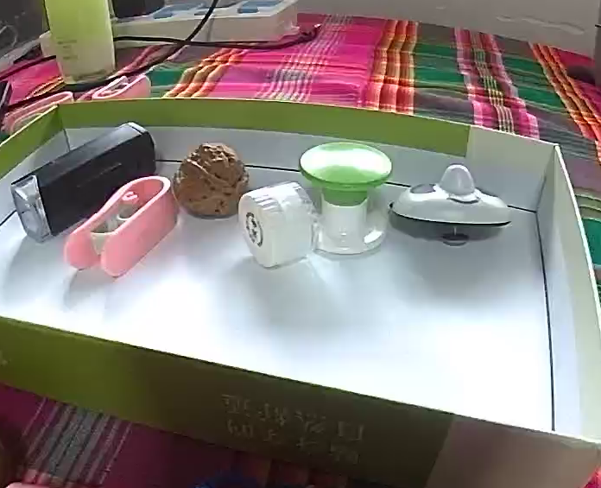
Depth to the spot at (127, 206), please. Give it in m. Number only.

0.205

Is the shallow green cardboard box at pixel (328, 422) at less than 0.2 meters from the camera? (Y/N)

Y

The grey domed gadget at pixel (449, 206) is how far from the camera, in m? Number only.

0.185

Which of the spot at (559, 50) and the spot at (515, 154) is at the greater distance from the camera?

spot at (559, 50)

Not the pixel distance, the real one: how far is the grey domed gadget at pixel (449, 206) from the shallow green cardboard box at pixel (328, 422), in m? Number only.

0.103

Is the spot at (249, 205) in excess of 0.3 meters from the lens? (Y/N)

N

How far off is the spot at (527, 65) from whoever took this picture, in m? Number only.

0.423

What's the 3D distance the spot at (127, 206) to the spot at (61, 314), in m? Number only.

0.051

